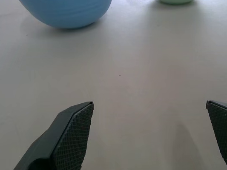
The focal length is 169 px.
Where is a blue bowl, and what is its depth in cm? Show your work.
Location: (65, 7)
Opposite edges: (26, 9), (107, 9)
Apparent size = 107 - 26 = 81 px
Actual size ≈ 9.7 cm
Depth = focal length * actual size / apparent size = 169 * 9.7 / 81 = 20.2 cm
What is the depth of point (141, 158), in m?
0.107
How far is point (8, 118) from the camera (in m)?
0.136
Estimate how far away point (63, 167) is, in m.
0.062
